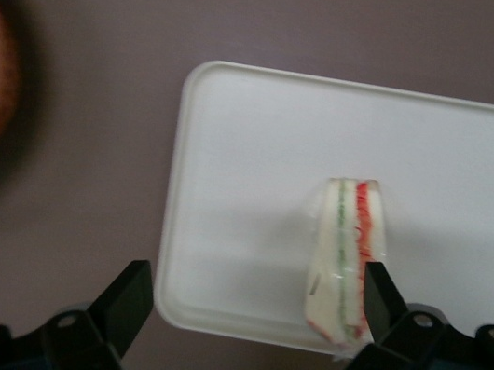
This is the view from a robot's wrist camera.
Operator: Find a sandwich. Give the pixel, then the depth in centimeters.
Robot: (x=346, y=271), 35.7 centimeters
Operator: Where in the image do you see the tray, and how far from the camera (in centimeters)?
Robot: (x=267, y=165), 35.6 centimeters
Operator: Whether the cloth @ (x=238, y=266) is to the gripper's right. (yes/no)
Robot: I can't tell, because I don't see any cloth.
